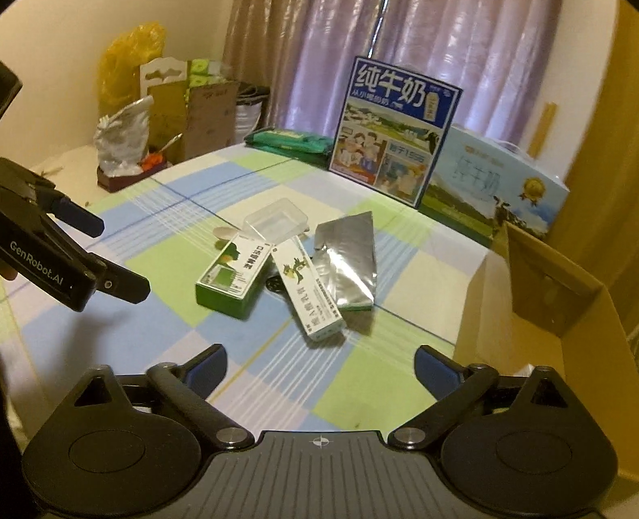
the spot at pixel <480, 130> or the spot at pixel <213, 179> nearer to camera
spot at pixel <213, 179>
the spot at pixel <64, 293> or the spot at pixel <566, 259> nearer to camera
spot at pixel <64, 293>
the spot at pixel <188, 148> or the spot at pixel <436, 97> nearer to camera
spot at pixel <436, 97>
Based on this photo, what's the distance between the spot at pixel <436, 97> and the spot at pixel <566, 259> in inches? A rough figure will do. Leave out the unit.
15
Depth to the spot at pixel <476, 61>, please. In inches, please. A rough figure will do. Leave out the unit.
43
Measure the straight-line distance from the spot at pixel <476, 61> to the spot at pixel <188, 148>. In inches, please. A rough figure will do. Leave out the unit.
55
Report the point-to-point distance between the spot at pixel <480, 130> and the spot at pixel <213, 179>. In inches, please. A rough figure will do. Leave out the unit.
50
